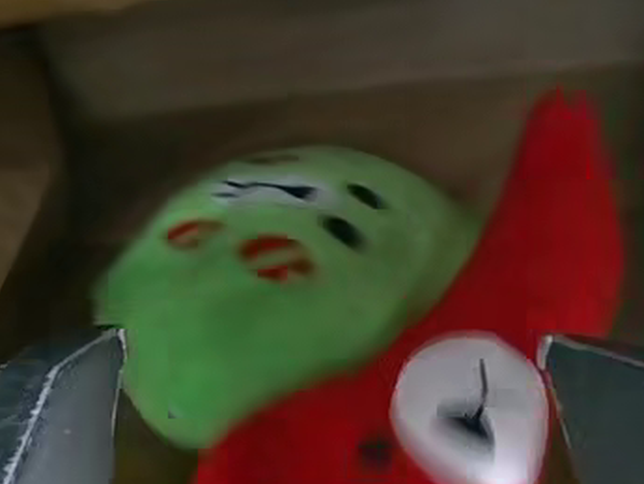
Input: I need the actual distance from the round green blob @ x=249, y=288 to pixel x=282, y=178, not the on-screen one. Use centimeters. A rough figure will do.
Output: My estimate is 4 centimeters.
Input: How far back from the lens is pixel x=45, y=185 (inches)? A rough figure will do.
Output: About 8 inches from the camera.
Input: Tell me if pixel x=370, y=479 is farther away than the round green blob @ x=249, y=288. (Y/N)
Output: N
